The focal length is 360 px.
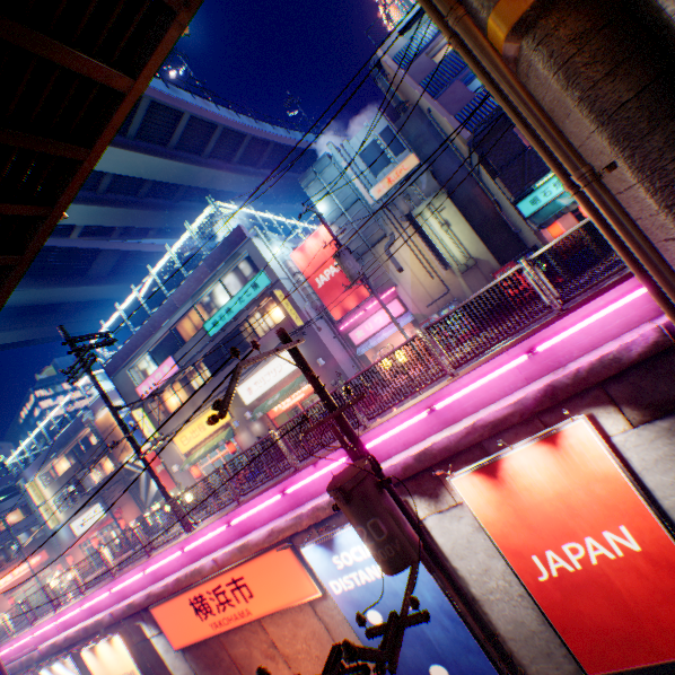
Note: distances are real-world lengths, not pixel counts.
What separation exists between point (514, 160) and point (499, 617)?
1549 cm

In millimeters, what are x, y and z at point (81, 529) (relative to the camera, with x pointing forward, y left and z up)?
(37027, 26051, -19578)

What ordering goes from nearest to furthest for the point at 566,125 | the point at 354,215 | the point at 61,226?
the point at 566,125 < the point at 354,215 < the point at 61,226

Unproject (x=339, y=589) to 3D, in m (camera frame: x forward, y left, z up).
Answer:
(8.58, -0.04, -5.93)

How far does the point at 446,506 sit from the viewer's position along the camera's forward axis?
7.93 metres

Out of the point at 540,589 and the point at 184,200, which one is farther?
the point at 184,200

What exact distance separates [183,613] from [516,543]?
10.7 meters

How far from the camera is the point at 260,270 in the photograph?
21058 millimetres

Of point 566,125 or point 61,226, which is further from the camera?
point 61,226

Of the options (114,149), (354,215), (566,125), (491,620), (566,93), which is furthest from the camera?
(114,149)

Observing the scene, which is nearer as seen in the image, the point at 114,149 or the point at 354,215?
the point at 354,215

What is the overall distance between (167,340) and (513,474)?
24284mm

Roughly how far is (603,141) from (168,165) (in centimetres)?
3083

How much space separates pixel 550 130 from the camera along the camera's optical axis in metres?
4.49

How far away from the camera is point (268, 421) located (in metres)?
23.1

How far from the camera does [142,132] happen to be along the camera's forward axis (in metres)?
25.9

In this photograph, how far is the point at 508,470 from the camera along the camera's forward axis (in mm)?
6706

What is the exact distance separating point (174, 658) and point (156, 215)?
31244 mm

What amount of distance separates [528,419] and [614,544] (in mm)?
2382

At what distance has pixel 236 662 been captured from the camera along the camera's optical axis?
1134 cm

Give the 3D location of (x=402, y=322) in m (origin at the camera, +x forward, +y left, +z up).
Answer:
(20.34, -3.65, 0.87)

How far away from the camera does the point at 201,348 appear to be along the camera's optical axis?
2365 centimetres

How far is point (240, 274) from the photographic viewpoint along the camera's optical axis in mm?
22308
